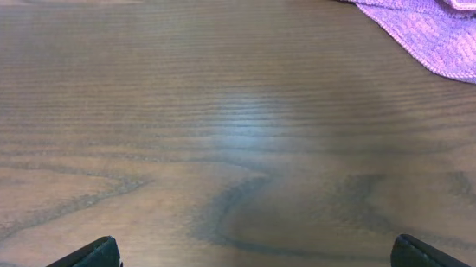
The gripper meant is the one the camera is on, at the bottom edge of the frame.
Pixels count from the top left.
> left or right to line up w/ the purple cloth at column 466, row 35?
right
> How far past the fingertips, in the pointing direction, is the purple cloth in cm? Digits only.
18.2
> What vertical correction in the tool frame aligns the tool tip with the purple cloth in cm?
6.5 up
